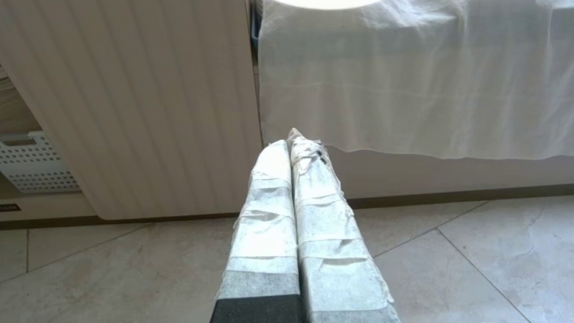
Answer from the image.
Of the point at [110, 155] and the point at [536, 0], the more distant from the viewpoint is the point at [110, 155].
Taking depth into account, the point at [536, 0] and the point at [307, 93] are 36.5 cm apart.
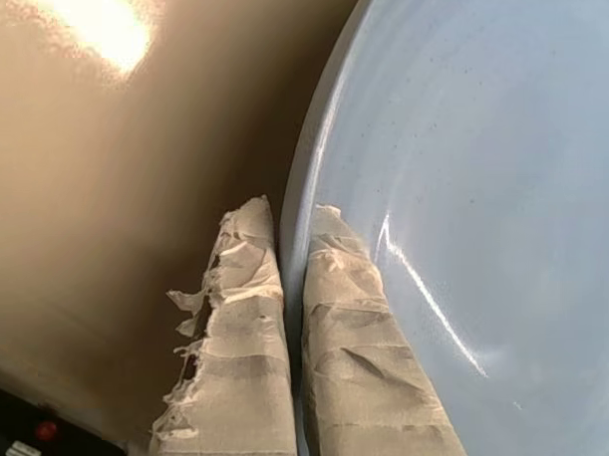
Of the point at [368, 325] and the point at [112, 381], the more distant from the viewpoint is the point at [112, 381].
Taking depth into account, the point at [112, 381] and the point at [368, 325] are 7.6 cm apart.
